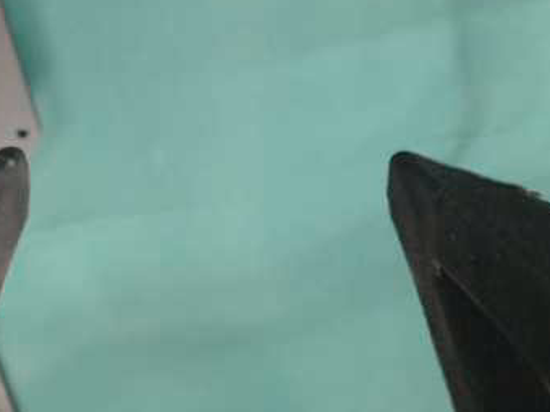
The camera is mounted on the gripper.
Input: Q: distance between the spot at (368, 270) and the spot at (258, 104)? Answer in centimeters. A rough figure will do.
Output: 11 cm
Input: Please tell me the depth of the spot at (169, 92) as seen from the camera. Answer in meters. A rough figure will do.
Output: 0.43 m
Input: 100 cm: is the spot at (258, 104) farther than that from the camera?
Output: no
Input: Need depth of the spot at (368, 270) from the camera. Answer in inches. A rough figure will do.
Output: 20 in
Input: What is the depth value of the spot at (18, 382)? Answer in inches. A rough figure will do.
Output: 20 in
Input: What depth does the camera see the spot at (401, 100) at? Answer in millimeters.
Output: 456 mm
